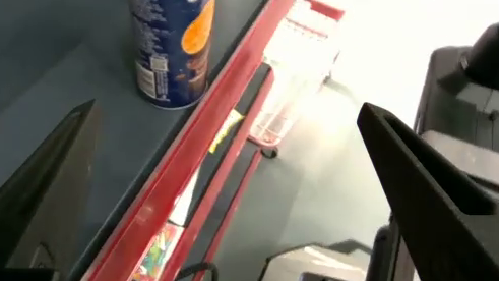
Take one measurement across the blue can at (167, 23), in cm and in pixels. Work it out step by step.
Physical span ~ 5.9 cm
Endpoints: (133, 23), (211, 23)
Span in the image = 211 - 133 = 78 px
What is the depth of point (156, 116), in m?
0.299
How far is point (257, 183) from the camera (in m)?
1.285
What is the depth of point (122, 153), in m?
0.276
